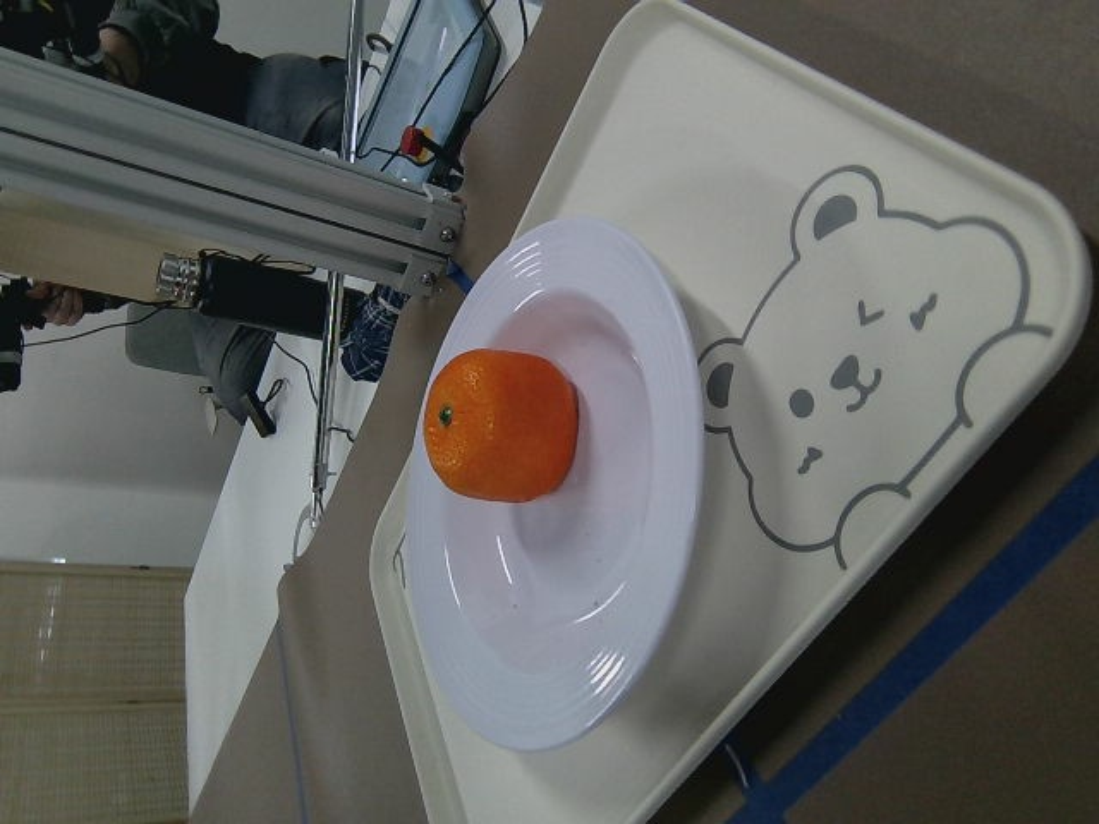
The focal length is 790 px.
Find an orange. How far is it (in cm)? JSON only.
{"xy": [502, 412], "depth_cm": 33.2}
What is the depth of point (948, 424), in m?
0.22
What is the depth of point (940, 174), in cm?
23.4
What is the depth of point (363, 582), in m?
0.55
